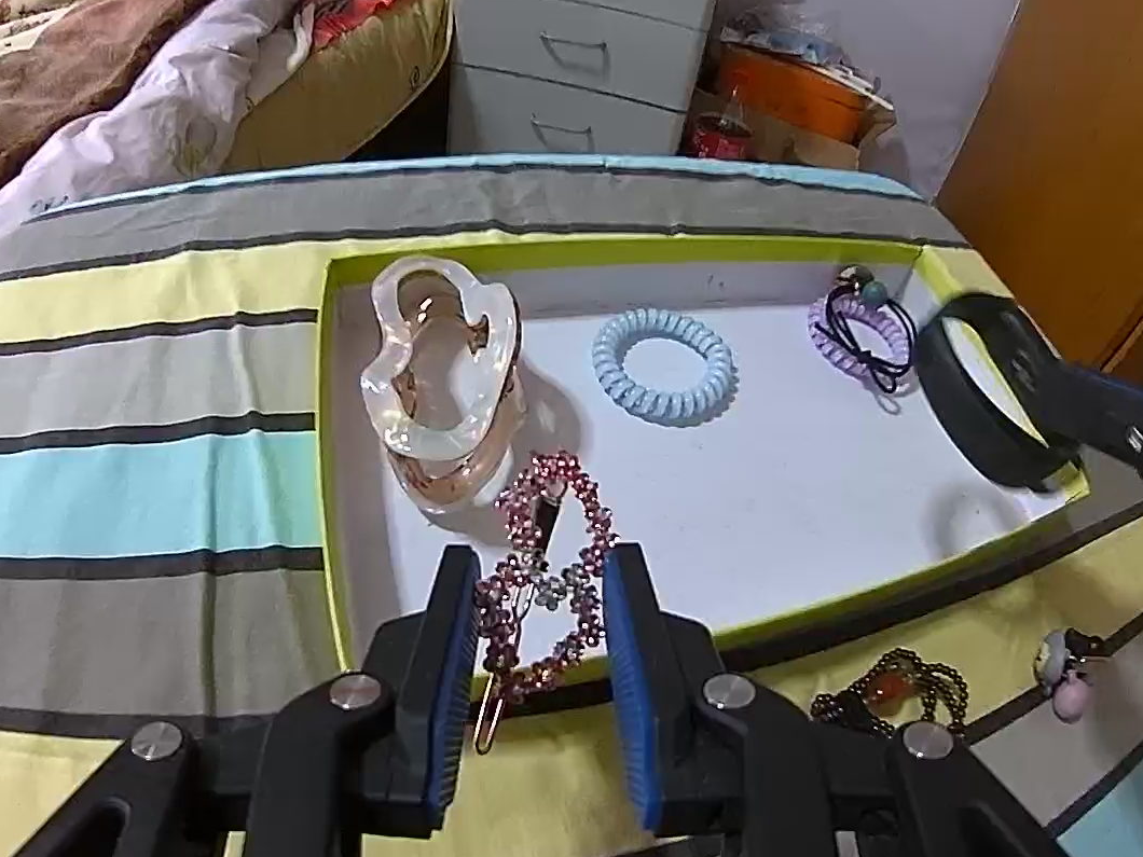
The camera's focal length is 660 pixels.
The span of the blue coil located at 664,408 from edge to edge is 5.5 cm.
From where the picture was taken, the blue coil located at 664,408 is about 22.9 cm away.
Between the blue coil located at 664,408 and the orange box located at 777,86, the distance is 107.3 cm.
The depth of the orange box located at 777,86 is 105.6 cm.
